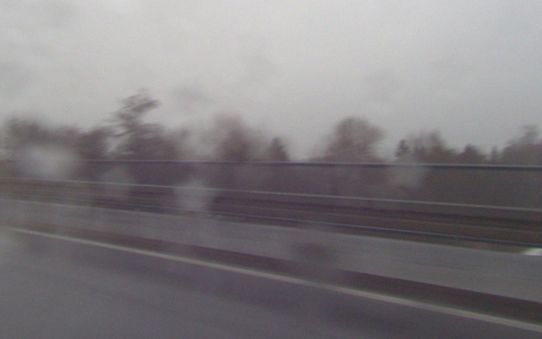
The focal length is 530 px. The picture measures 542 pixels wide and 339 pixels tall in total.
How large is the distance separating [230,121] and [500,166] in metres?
29.6

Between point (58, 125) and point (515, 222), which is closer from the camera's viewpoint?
point (515, 222)

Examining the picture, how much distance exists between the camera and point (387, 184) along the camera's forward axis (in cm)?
685

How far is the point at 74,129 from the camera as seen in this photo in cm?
7620

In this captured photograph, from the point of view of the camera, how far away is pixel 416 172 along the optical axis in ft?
22.5

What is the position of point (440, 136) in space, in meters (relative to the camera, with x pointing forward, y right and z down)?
(6.71, 2.06, -0.40)

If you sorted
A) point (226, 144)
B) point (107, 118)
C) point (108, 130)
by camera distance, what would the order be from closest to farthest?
point (108, 130)
point (107, 118)
point (226, 144)

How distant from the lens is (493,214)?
5.29 m

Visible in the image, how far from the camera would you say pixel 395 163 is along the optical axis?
279 inches

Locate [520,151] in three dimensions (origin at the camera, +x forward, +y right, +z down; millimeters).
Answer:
(6189, 2765, -202)

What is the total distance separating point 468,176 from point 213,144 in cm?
3146

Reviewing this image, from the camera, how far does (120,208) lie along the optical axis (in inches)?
417

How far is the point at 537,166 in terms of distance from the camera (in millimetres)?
6205

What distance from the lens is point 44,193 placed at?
9743 mm

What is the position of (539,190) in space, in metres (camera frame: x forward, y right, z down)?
(6.12, 2.92, 0.20)

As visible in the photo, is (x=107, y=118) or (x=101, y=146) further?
(x=107, y=118)

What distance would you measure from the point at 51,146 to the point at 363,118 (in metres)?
36.7

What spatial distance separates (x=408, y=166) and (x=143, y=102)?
32626 mm

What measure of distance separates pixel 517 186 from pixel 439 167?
0.87 meters

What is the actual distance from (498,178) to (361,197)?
1.71 m

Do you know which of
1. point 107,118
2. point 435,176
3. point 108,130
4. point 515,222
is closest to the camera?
point 515,222

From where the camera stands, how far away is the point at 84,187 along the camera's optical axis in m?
9.09

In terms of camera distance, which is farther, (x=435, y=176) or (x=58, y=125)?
(x=58, y=125)
